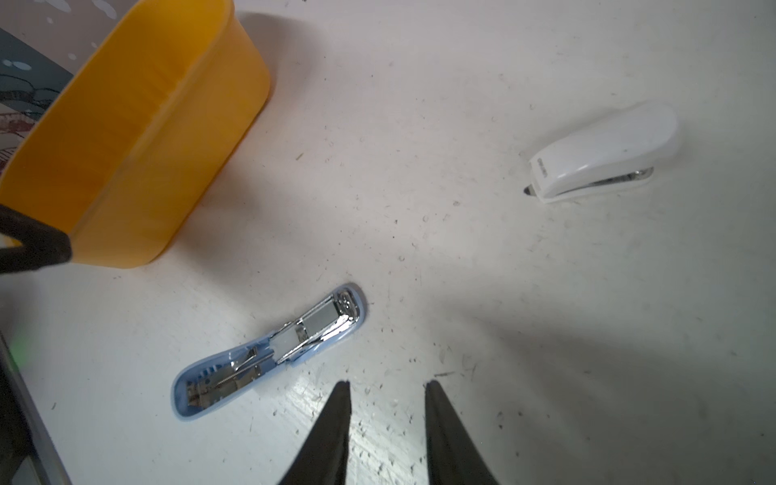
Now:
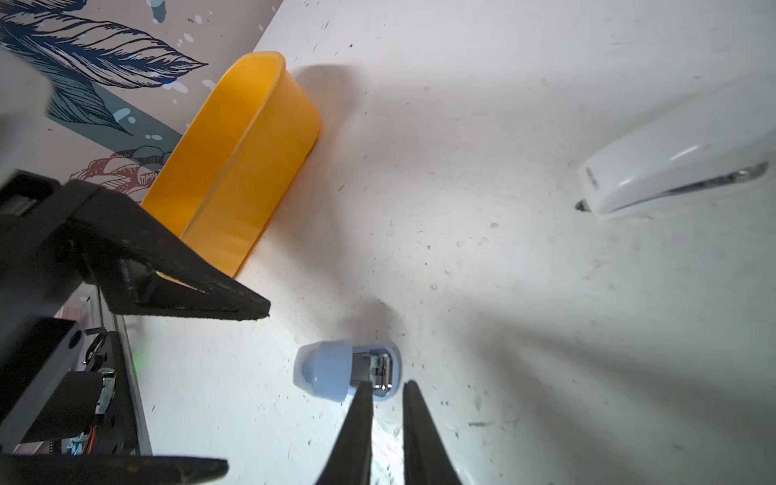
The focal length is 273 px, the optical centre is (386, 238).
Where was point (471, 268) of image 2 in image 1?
[436, 242]
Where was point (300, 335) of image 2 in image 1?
[256, 310]
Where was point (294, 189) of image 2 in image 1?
[240, 153]
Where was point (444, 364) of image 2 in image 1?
[412, 327]
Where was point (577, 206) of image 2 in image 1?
[525, 190]
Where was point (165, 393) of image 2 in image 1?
[72, 386]
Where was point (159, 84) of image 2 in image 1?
out of view
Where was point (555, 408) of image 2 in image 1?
[504, 354]
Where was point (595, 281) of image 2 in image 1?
[536, 253]
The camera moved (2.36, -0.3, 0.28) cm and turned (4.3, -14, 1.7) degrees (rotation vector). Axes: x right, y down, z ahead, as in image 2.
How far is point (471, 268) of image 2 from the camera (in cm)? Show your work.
In image 1: (436, 242)
Lens distortion: small
Without the rotation = (436, 242) rotated by (-4.3, 14, -1.7) degrees = (511, 261)
Shift in x = 511 − 471 = 40 px
Pixels from centre = 511 − 386 = 125 px
Depth = (focal length × move right − pixels from centre × move ahead) ÷ shift = (273 × 2.36 − 125 × 0.28) ÷ 40 = (644.28 − 35) ÷ 40 = 609.28 ÷ 40 = 15.2 cm
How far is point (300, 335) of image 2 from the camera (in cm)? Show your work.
In image 1: (256, 310)
Lens distortion: small
Without the rotation = (256, 310) rotated by (-4.3, 14, -1.7) degrees = (331, 328)
Shift in x = 331 − 300 = 31 px
Pixels from centre = 331 − 386 = -55 px
Depth = (focal length × move right − pixels from centre × move ahead) ÷ shift = (273 × 2.36 − (-55) × 0.28) ÷ 31 = (644.28 − (-15.4)) ÷ 31 = 659.68 ÷ 31 = 21.3 cm
